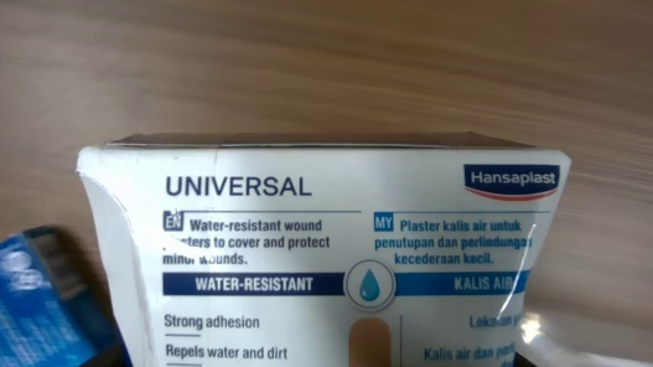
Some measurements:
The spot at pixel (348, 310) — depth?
0.066 metres.
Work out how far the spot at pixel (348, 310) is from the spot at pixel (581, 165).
0.232 metres.
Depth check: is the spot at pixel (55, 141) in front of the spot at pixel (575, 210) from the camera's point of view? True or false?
True.
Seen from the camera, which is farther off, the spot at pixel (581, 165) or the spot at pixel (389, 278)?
The spot at pixel (581, 165).
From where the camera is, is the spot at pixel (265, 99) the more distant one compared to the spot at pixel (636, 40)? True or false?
False.
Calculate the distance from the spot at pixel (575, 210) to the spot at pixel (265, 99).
0.193 metres.
